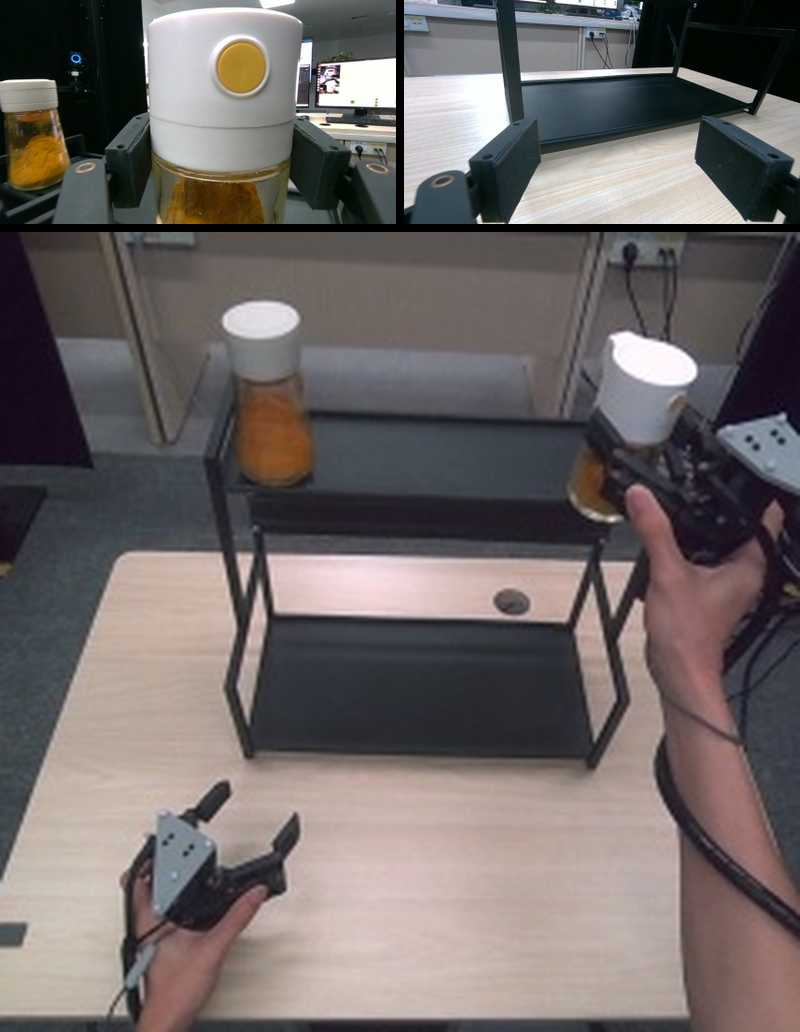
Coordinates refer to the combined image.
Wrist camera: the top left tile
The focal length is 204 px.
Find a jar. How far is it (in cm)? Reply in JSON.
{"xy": [224, 93], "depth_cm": 6.4}
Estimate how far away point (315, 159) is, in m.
0.075
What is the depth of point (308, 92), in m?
1.539
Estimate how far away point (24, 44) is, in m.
1.001
